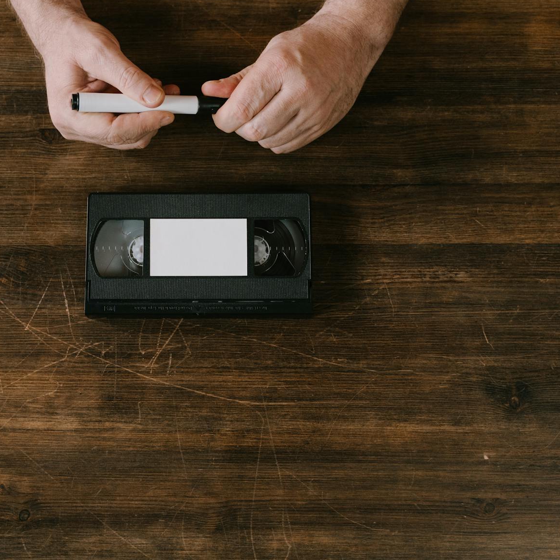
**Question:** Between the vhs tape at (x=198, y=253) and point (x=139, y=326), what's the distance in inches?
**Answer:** 3.2 inches.

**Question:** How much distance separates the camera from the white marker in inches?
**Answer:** 19.1 inches.

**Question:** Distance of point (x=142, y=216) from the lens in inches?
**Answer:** 20.7 inches.

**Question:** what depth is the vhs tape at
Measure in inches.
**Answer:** 20.5 inches.

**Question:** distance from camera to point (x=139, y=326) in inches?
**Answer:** 21.0 inches.

